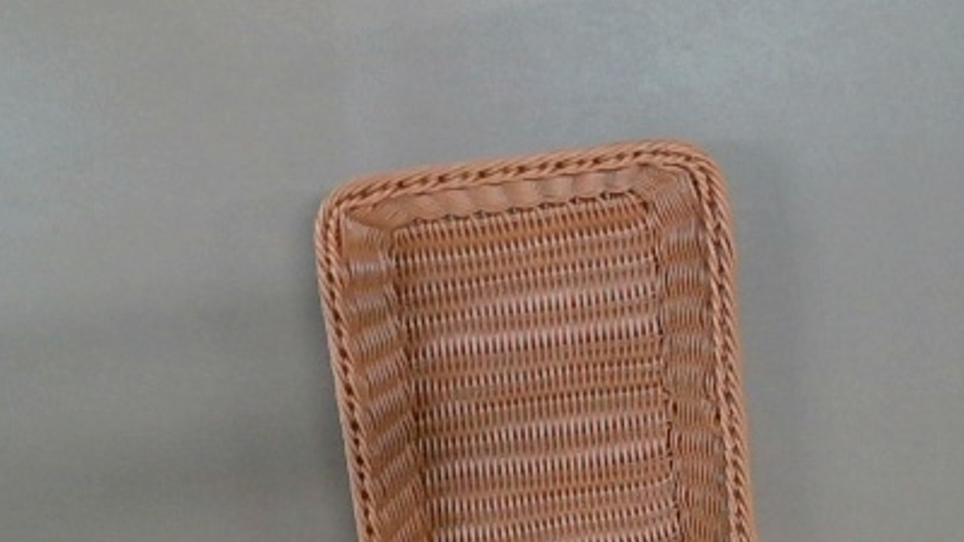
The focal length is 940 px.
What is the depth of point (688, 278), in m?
0.557
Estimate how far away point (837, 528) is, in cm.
60.7
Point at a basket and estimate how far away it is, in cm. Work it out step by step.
Location: (533, 331)
Edges: (348, 448), (740, 399)
Size in pixels = sqrt((740 - 348)**2 + (448 - 399)**2) = 395 px
True size ~ 23.1 cm
Distance = focal length * true size / size in pixels = 940 * 23.1 / 395 = 55.0 cm
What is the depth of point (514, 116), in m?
0.569
